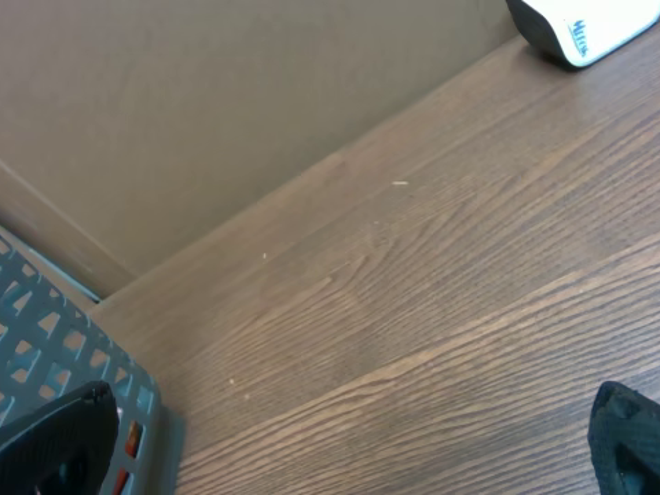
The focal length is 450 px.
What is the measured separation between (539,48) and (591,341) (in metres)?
0.343

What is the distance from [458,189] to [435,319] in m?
0.137

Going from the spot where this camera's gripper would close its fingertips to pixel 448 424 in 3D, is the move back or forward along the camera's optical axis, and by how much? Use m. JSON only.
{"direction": "forward", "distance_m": 0.141}

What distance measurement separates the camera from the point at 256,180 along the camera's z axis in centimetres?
65.5

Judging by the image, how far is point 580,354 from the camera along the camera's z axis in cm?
22.0

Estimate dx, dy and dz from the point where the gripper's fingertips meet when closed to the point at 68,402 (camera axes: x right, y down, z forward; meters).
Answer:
(-0.050, -0.006, -0.014)

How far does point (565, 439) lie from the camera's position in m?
0.197

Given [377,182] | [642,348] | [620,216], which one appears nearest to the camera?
[642,348]

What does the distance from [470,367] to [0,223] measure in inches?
30.08

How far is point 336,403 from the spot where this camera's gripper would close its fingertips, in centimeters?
20.9

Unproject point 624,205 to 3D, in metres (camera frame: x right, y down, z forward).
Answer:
(0.182, -0.026, 0.266)

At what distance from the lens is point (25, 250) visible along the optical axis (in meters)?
0.739

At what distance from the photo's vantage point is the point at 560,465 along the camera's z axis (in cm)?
19.1

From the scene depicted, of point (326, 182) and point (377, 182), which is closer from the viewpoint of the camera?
point (377, 182)

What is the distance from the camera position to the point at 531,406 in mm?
217

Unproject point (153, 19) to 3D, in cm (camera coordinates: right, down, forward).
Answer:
(-20.7, -26.7, 52.9)

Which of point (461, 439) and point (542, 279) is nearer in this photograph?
point (461, 439)

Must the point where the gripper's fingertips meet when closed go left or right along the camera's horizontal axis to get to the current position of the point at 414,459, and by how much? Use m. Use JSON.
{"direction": "right", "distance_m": 0.042}

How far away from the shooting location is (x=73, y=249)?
0.745m

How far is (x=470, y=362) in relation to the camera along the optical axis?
0.834 feet

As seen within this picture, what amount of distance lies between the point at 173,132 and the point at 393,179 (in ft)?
1.080

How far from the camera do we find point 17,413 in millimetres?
267

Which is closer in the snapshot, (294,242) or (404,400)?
(404,400)

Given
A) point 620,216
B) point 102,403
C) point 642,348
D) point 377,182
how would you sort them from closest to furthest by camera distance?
point 102,403 < point 642,348 < point 620,216 < point 377,182

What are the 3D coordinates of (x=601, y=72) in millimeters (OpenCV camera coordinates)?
(235, -152, 376)

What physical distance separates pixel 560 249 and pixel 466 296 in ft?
0.212

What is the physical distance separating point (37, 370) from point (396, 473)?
0.233 m
